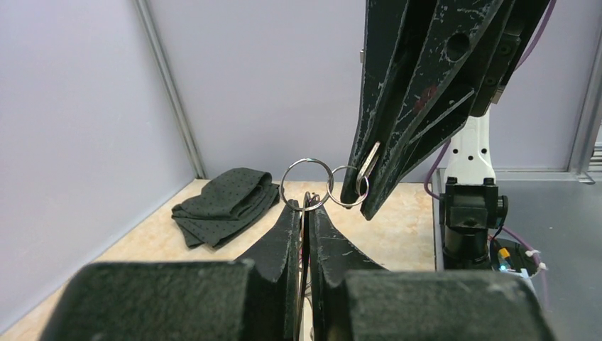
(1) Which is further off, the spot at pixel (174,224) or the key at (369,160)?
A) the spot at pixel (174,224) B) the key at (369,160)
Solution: A)
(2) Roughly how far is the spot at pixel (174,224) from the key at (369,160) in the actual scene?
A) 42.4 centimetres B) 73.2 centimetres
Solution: B)
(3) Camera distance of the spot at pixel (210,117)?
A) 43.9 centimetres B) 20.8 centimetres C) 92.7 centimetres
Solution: C)
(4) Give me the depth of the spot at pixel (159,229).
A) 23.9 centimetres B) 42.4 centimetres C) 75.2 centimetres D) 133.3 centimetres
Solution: C)
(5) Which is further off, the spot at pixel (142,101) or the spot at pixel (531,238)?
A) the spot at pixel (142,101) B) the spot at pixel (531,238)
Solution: A)
